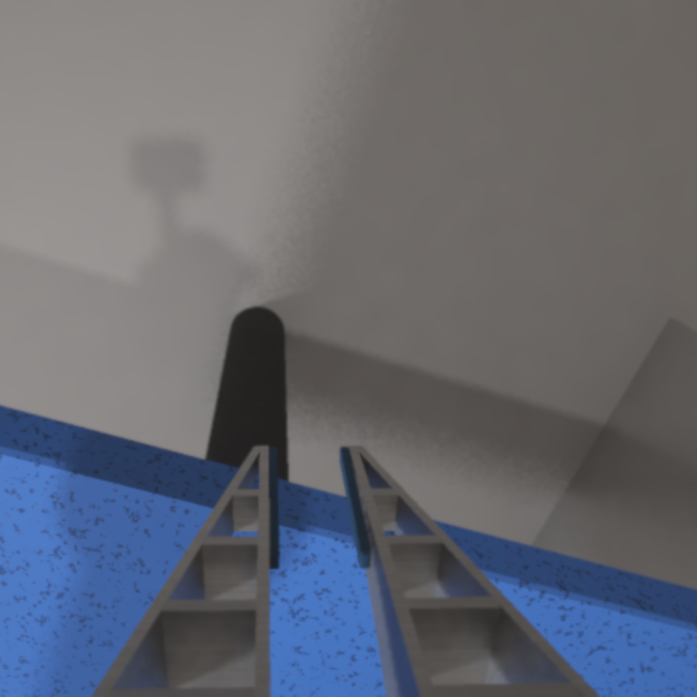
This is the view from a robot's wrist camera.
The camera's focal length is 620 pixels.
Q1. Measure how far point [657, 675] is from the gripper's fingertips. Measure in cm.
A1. The distance separating point [657, 675] from the fingertips is 24.4 cm.

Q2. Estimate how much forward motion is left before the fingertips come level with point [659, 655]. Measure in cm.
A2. Only counting the approach direction, point [659, 655] is forward of the fingertip plane by 6.7 cm.

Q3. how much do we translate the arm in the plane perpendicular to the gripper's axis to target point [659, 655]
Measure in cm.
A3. Centering the claw on point [659, 655] means moving it 16.3 cm right and 15.5 cm down.

